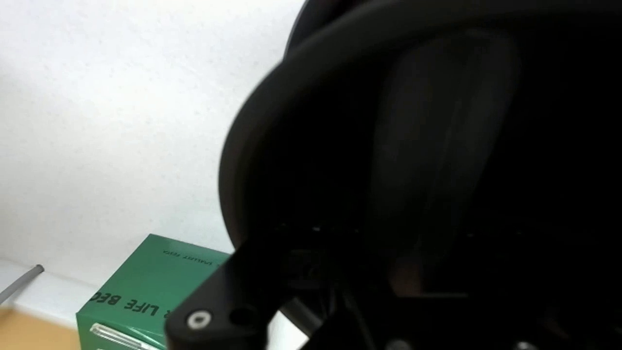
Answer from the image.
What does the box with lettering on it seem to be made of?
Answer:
Probably cardboard
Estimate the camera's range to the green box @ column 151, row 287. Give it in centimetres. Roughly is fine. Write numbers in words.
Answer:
Thirty-four centimetres
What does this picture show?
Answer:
A close-up of a large, dark, curved object and part of a gripper, with a green box printed with dark letters in front of a white wall.
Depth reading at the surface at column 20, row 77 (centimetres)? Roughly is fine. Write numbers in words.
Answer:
Thirty-four centimetres
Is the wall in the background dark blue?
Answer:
No, it's white.
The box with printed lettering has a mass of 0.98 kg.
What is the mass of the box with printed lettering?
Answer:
0.98 kg
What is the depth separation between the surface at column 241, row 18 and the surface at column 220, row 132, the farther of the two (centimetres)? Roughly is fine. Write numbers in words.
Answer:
Five centimetres
